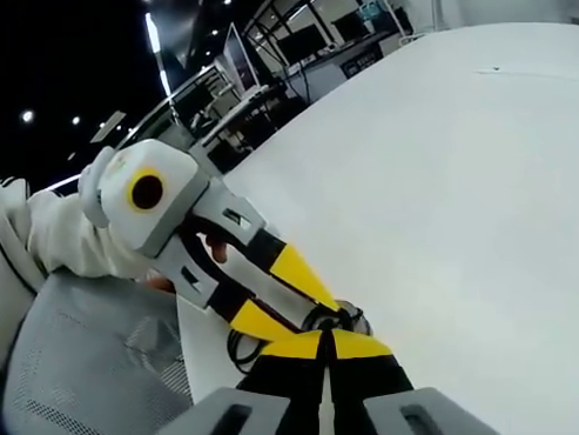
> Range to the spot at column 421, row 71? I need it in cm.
The camera is separated from the spot at column 421, row 71 by 40.0 cm.
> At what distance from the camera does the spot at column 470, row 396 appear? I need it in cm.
The spot at column 470, row 396 sits 7.0 cm from the camera.
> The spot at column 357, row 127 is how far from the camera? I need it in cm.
The camera sees the spot at column 357, row 127 at a depth of 35.8 cm.
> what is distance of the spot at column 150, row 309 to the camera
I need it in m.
The spot at column 150, row 309 lies at roughly 0.285 m from the camera.
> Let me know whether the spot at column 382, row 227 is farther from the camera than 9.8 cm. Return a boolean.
true
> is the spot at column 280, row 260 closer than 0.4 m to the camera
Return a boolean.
true
